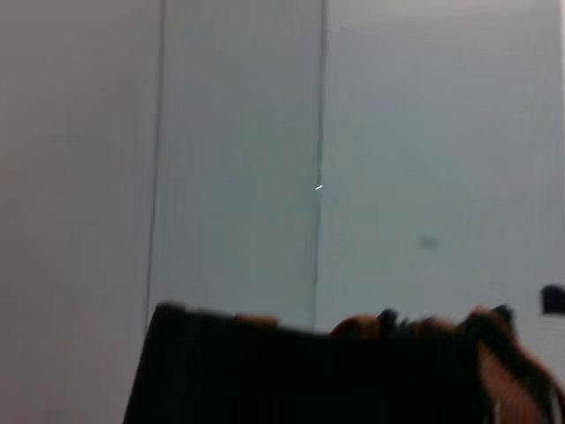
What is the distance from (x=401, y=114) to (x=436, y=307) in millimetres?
299

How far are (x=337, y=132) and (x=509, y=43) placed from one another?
27.8 centimetres

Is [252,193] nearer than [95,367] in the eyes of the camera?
No

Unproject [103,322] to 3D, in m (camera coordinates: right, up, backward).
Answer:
(-0.197, -0.124, -0.616)

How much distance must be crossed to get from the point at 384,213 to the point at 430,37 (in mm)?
277

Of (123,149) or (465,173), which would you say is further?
(465,173)

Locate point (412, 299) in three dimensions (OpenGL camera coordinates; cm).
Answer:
(20.3, -12.7, -80.6)

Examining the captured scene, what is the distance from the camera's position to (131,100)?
25.08 inches

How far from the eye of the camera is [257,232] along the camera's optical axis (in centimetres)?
78.5

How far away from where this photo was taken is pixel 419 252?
0.808 meters

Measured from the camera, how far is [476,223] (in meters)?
0.779

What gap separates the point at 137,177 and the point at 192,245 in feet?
0.389

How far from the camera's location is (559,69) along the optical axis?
29.51 inches

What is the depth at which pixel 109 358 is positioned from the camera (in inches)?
24.58

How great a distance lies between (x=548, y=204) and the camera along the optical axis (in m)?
0.741

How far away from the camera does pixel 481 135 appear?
30.92 inches

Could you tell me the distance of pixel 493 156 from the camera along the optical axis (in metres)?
0.777

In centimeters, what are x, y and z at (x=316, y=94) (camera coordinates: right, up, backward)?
(6.6, 19.8, -89.0)

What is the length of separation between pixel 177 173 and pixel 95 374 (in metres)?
0.257

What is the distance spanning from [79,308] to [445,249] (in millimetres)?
508

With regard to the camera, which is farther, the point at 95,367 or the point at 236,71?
the point at 236,71
